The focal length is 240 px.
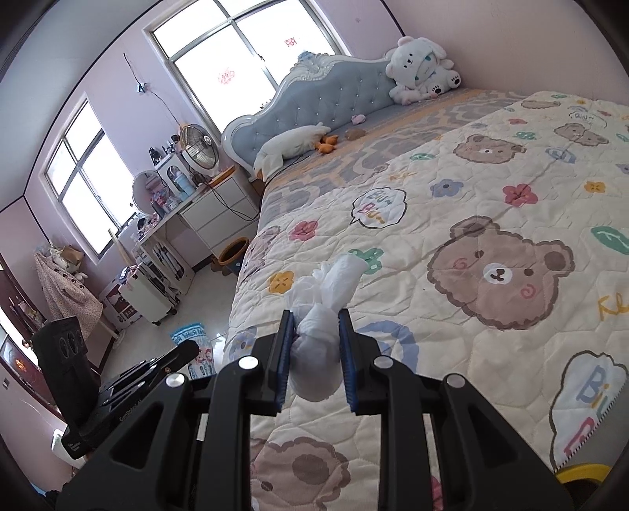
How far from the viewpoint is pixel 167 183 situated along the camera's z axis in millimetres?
1897

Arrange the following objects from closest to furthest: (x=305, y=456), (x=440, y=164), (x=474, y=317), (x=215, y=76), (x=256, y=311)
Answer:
(x=305, y=456) → (x=474, y=317) → (x=256, y=311) → (x=440, y=164) → (x=215, y=76)

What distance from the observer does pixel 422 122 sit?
3.533 feet

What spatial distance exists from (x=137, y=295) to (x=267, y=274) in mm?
2106

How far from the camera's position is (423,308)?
302 millimetres

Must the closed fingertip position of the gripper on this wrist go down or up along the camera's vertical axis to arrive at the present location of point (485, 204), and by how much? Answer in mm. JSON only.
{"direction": "up", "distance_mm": 136}

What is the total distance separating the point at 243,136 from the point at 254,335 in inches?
75.30

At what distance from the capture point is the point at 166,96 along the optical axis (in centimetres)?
156.3

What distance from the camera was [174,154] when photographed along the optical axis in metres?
1.796

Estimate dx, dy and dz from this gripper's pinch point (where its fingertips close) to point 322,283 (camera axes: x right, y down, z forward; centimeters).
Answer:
(0.2, -2.1, 0.6)

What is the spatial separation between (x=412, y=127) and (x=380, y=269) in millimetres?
1061

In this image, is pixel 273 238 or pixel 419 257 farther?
pixel 273 238

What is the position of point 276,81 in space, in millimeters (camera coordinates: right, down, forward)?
(-371, -1642, 1837)

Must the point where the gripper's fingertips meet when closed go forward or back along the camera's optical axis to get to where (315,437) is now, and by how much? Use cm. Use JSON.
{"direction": "forward", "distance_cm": 9.2}

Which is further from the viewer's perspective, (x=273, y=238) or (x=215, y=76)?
(x=215, y=76)

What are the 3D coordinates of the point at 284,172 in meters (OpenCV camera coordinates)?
(-0.205, -0.536, 1.490)

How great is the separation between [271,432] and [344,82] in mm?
2265

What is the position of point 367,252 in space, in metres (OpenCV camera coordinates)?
(0.098, -0.006, 0.456)

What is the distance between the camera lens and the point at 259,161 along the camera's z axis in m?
1.739

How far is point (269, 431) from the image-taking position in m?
0.248

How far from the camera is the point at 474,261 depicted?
12.06 inches

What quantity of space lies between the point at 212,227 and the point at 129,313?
2.144 m

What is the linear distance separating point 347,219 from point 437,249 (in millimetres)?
264

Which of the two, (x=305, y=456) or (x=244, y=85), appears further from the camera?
(x=244, y=85)

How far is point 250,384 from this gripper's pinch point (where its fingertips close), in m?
0.062

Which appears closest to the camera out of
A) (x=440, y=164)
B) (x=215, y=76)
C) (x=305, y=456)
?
(x=305, y=456)

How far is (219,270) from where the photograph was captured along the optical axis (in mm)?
2270
